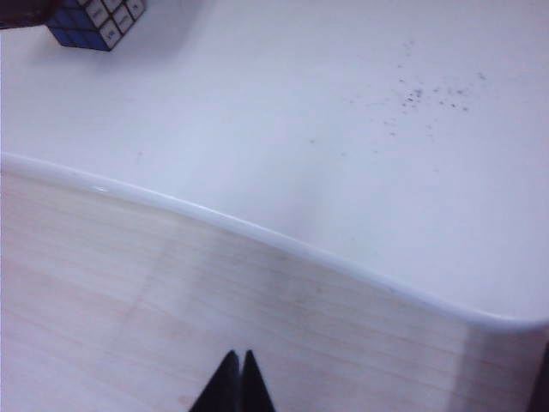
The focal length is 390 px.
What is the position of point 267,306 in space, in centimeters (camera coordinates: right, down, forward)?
(-0.8, 6.4, 24.3)

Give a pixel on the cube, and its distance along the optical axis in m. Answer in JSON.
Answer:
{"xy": [97, 21], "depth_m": 0.301}

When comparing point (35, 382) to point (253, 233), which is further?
point (35, 382)

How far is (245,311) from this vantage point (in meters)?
0.244

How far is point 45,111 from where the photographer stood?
296 millimetres

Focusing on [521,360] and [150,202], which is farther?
[150,202]

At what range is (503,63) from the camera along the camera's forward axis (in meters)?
0.237

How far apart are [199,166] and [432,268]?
142mm

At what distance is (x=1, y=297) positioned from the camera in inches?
11.10

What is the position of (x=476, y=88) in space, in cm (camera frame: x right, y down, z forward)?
(11.5, -6.8, 23.0)

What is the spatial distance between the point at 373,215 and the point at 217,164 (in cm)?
9.8

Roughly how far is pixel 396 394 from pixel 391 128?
145mm

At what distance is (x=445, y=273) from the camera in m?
0.175

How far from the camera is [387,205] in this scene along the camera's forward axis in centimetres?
19.9

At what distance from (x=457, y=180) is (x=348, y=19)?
156mm

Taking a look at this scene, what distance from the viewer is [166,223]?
0.957ft

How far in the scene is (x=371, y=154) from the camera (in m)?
0.218

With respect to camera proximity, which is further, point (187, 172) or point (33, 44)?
point (33, 44)
